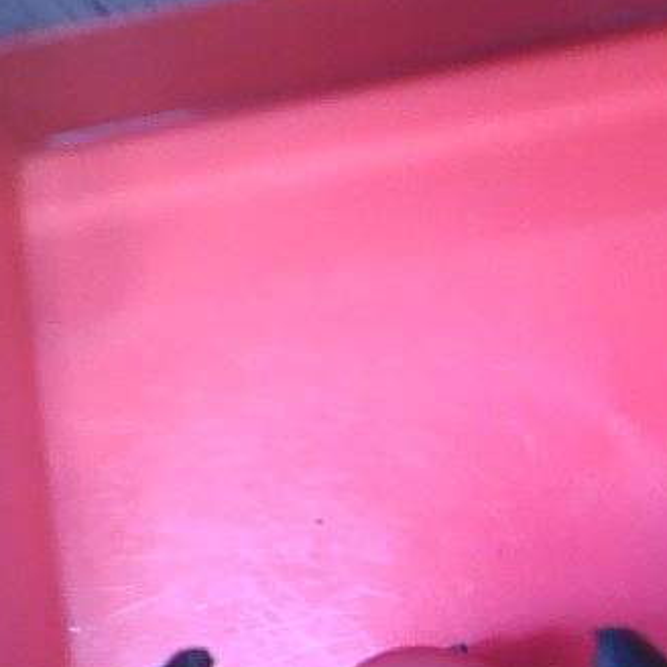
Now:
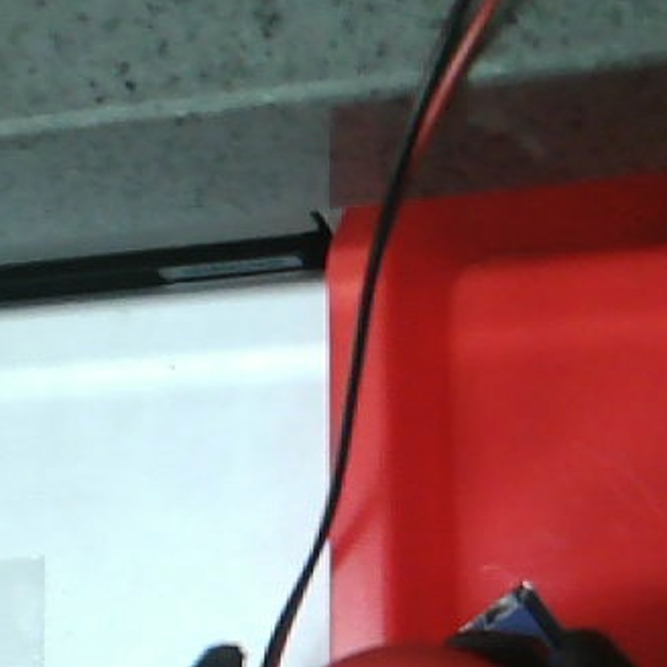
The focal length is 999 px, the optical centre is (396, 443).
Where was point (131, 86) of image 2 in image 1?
out of view
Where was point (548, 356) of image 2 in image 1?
[116, 230]
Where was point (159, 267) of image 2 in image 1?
out of view
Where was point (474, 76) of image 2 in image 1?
out of view
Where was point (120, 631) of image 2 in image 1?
out of view
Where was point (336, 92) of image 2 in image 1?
out of view
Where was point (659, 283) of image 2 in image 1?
[208, 158]
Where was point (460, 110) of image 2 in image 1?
out of view
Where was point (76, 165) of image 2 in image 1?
out of view
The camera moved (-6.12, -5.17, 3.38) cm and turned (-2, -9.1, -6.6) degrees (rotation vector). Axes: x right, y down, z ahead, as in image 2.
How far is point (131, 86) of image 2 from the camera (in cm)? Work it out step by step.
Match in image 1: out of view, so can't triangulate
Depth by eye ≈ 17.2 cm
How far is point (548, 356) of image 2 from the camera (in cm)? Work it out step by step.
Match in image 1: (116, 230)
Lens distortion: small
Corrected for the turn = (116, 230) rotated by (2, 9.1, 6.6) degrees = (307, 179)
Parallax in x = 307 - 548 = -241 px
Pixels from centre = 307 - 396 = -89 px
Depth = (focal length * move right - pixels from centre * move ahead) / parallax = (999 * (-6.12) - (-89) * 3.38) / (-241) = (-6113.88 - (-300.82)) / (-241) = -5813.06 / (-241) = 24.1 cm
